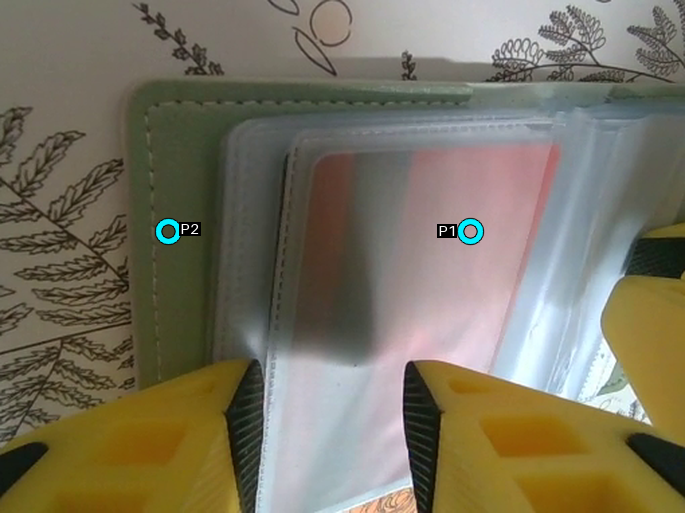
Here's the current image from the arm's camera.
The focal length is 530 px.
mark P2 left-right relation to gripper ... left
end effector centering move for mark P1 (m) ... 0.028 to the right, 0.017 up
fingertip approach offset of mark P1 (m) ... 0.025
